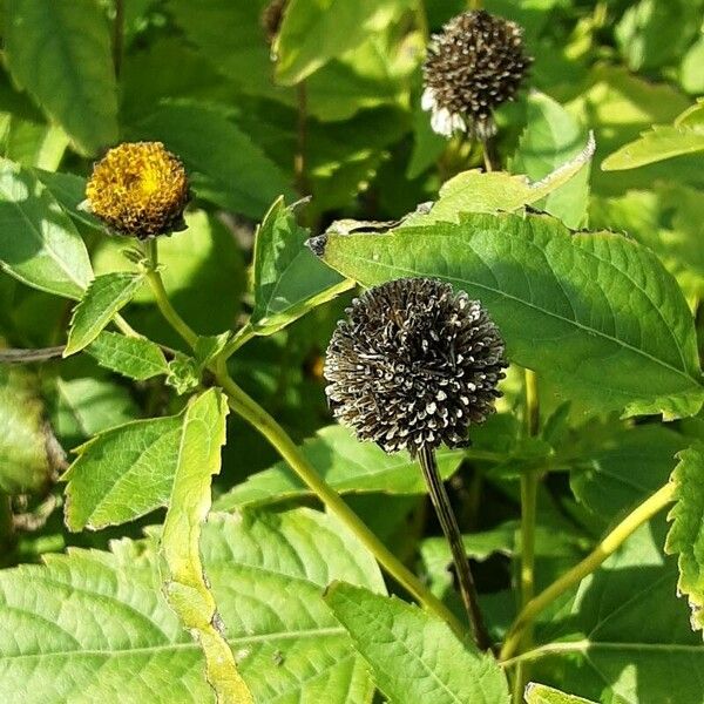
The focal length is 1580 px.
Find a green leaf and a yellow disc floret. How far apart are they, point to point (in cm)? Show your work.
Green leaf: pixel (338, 471), depth ≈ 21.4 cm
Yellow disc floret: pixel (139, 189), depth ≈ 18.8 cm
Gap across the image ≈ 4.3 cm
Depth gap = 21.4 − 18.8 = 2.6 cm
Straight-line distance = √(gap across the image² + depth gap²) = √(4.3² + 2.6²) = 5.0 cm
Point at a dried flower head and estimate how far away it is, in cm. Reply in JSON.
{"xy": [413, 365], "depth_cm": 16.8}
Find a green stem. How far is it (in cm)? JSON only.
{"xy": [330, 495], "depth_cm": 18.3}
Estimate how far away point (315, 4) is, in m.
0.242
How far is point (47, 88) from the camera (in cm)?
23.8
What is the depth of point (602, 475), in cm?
22.1
